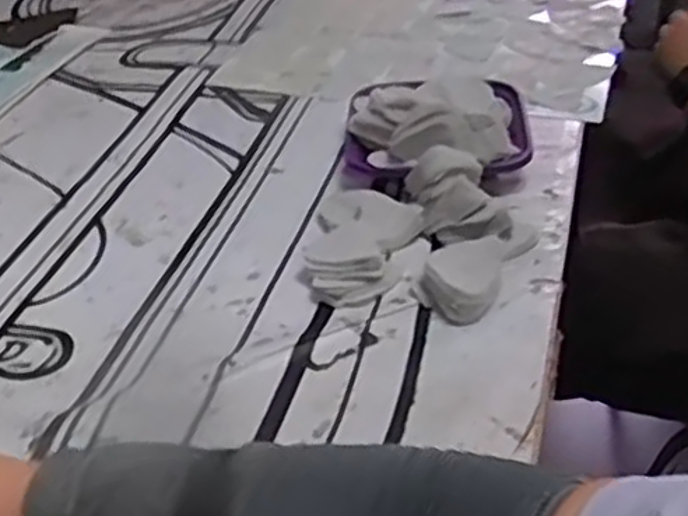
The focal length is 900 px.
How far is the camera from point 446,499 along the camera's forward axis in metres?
0.440

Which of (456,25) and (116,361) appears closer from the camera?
(116,361)

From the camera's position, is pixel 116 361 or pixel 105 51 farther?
pixel 105 51

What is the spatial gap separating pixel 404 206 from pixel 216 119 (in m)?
0.297

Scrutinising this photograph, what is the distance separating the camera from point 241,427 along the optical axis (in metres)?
0.646

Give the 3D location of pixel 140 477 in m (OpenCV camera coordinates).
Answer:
(-0.107, 0.116, 0.470)

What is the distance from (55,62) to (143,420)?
63.1cm

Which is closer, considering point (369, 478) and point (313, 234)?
point (369, 478)

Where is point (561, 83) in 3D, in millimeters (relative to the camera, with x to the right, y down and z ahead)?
(231, -185, 959)

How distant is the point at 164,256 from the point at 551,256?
0.345 m

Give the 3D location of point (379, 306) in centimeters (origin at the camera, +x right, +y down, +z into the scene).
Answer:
(2.9, 4.0, 73.4)

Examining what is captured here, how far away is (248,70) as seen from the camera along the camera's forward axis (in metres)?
1.073

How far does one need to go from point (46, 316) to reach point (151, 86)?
397 millimetres

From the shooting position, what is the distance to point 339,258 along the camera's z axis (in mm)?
757

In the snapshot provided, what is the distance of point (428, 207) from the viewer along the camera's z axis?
78.1 cm

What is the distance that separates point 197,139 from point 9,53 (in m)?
0.350

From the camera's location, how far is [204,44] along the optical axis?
3.732 feet

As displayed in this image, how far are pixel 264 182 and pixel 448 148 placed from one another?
0.682 feet

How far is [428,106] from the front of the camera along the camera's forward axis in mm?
820

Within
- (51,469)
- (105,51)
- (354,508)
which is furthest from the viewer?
(105,51)

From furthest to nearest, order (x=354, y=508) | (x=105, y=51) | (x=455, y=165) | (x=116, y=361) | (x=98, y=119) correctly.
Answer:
1. (x=105, y=51)
2. (x=98, y=119)
3. (x=455, y=165)
4. (x=116, y=361)
5. (x=354, y=508)

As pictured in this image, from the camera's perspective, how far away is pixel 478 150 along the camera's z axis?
0.828 m

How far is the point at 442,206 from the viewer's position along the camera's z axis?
774 millimetres
